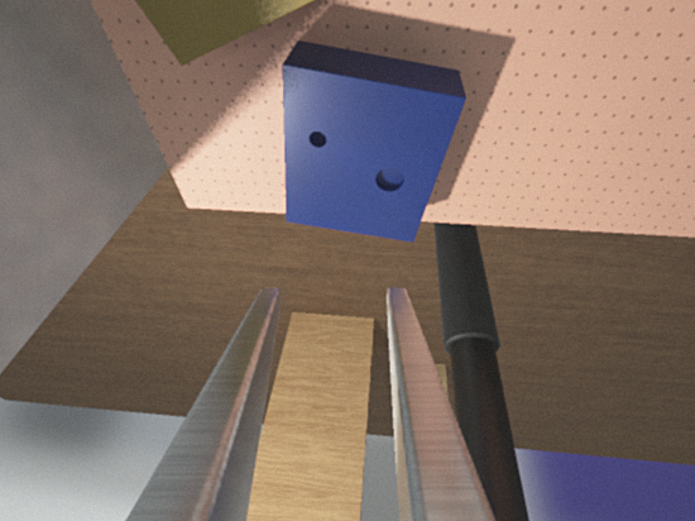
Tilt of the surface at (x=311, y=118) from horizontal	0 deg
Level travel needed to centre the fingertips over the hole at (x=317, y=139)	5 cm
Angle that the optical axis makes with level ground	41 deg
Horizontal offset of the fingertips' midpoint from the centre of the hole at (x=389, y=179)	8 cm
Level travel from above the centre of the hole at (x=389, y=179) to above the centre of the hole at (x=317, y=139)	7 cm
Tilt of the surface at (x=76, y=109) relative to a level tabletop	90 deg
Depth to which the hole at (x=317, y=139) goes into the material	1 cm
